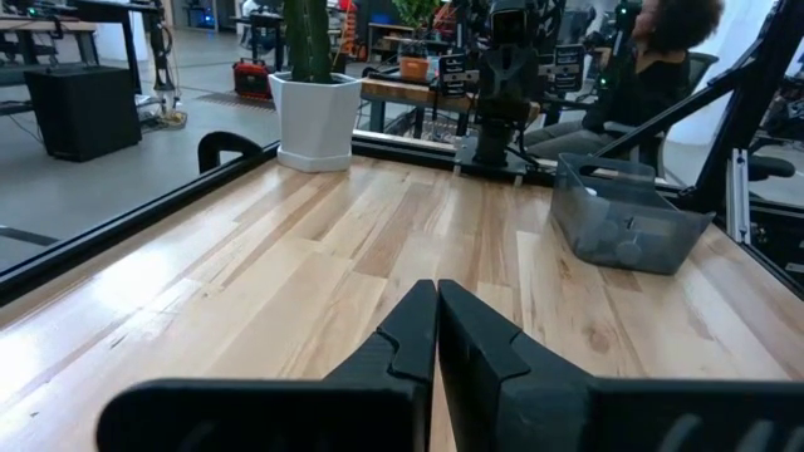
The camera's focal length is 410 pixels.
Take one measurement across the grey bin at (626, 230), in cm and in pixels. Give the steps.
Actual size ≈ 20.2 cm
Edges: (551, 204), (706, 226)
Size in pixels = √((706 − 551)² + (226 − 204)²) = 157 px
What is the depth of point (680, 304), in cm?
42.6
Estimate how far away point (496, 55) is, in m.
0.574
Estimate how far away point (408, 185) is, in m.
0.664
